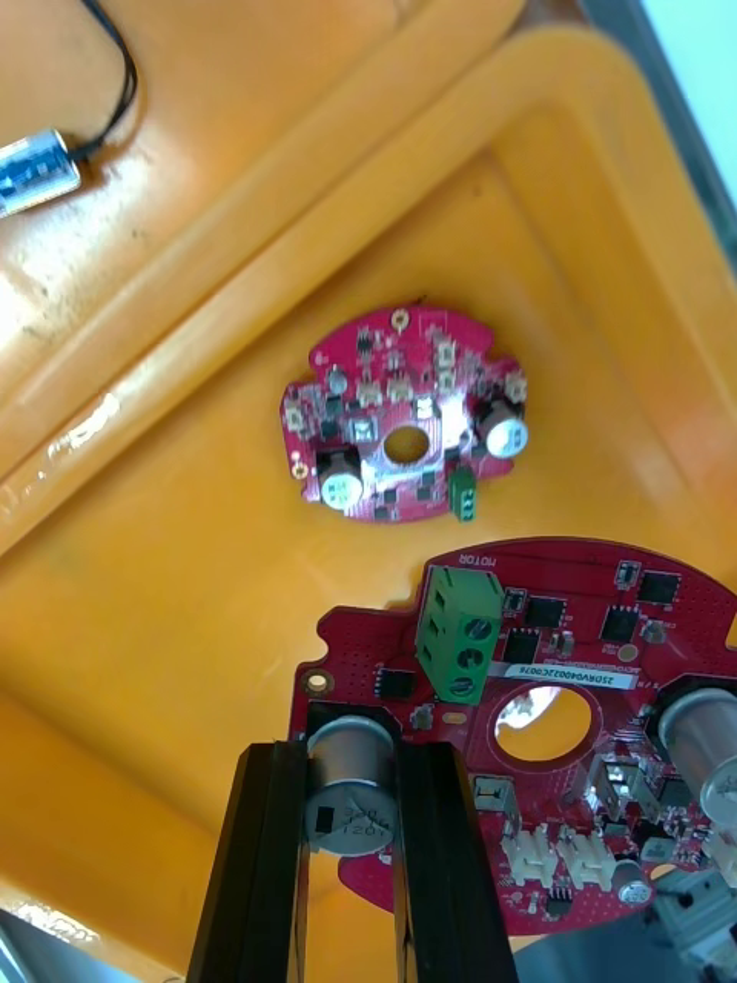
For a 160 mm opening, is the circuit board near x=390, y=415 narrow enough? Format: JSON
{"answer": true}
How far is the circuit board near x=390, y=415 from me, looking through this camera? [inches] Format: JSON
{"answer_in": 8.8}
